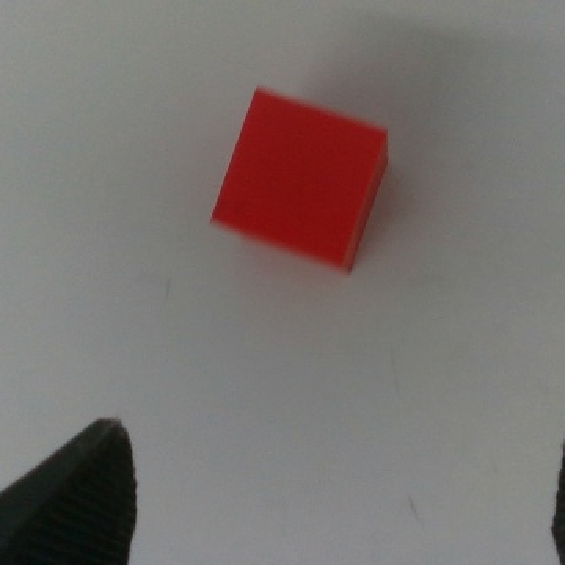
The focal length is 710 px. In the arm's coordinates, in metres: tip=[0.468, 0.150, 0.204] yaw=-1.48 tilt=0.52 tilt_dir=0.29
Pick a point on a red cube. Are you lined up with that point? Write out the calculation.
Red cube: at (308, 164)
Spot straight below the gripper: (370, 432)
Error right in the image ≈ -0.018 m
Error up in the image ≈ 0.097 m
Image right, in the arm's axes = (cos(yaw), sin(yaw)) = (cos(-1.48), sin(-1.48)) = (0.091, -0.996)
Image up, in the arm's axes = (-sin(yaw), cos(yaw)) = (0.996, 0.091)
Move = error right · image right + error up · image up = -0.018 · (0.091, -0.996) + 0.097 · (0.996, 0.091) = (0.095, 0.027) m
Target = tip + move = (0.468, 0.150) + (0.095, 0.027) = (0.563, 0.177) m
Length of the move = √(0.095² + 0.027²) = 0.099 m
Lined up (within 0.02 m)? 0.099 ≥ 0.02, so no
